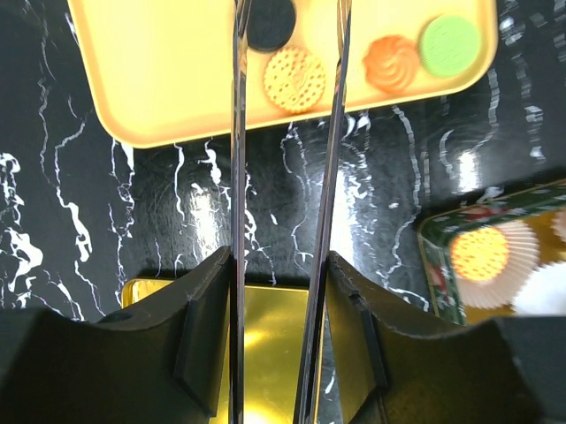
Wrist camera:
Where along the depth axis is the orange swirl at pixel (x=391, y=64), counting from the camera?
25.6 cm
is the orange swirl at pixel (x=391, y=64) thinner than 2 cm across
no
